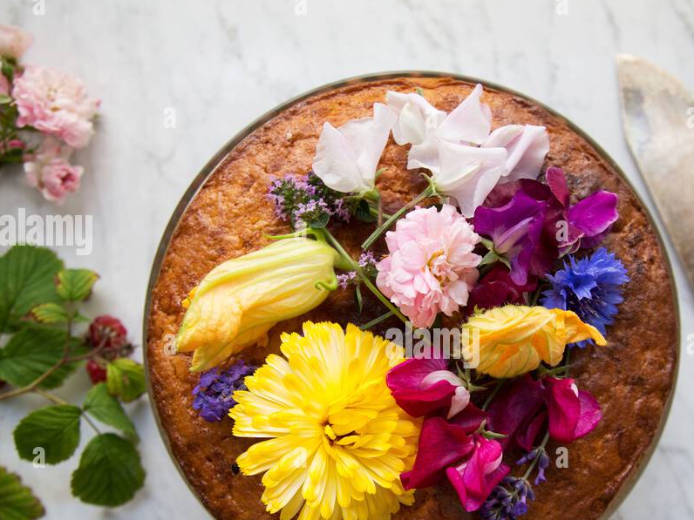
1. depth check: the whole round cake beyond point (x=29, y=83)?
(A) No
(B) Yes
A
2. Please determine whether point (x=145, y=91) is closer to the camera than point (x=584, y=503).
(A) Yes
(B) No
B
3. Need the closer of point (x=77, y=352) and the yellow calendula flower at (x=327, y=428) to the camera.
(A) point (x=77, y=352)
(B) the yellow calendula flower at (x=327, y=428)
B
